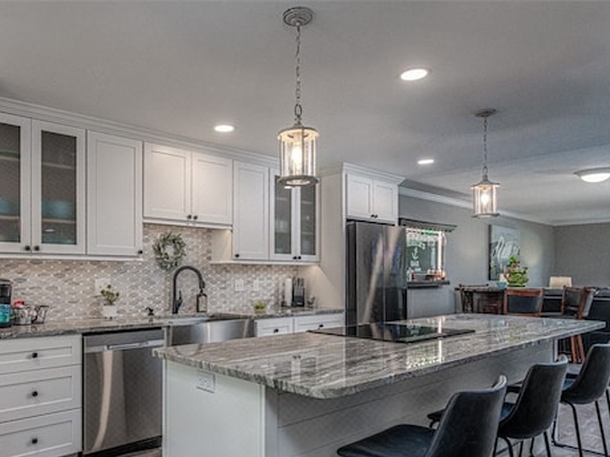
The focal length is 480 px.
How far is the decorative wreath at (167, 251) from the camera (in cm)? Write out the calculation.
Opposite edges: (170, 230), (170, 271)
Physical size ≈ 35.1 cm
Size in the image = 271 - 230 = 41 px
Depth = focal length × physical size / size in the image = 480 × 35.1 / 41 = 410.9 cm
